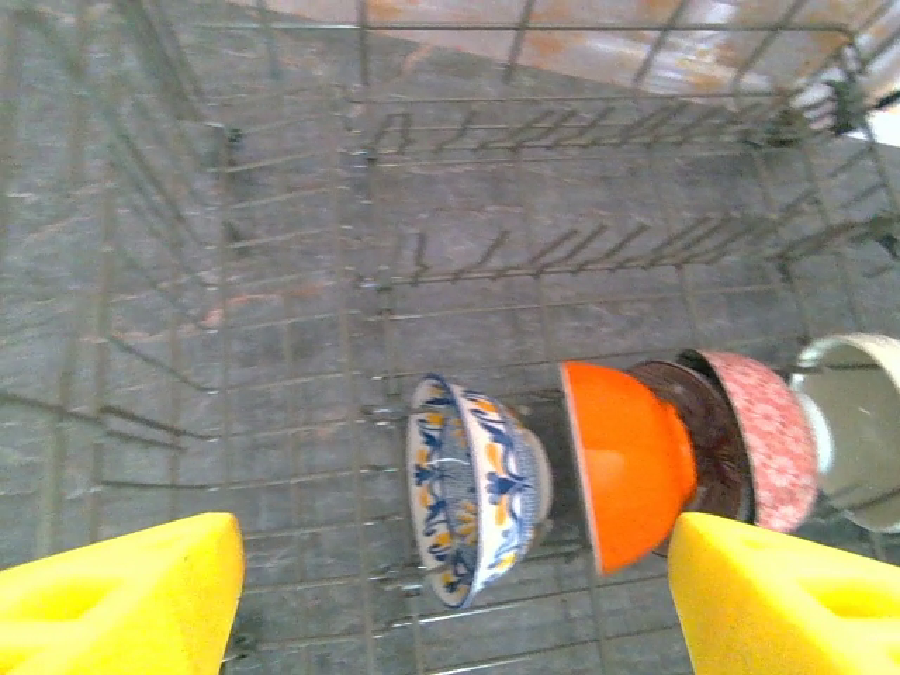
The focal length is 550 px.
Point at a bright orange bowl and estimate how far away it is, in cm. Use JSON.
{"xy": [626, 464], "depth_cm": 26.1}
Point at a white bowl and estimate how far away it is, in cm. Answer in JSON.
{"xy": [858, 422], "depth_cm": 34.8}
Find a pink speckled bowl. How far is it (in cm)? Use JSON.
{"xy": [767, 435], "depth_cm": 26.4}
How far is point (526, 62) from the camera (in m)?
0.487
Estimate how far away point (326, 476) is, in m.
0.362
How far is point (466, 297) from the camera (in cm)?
41.4
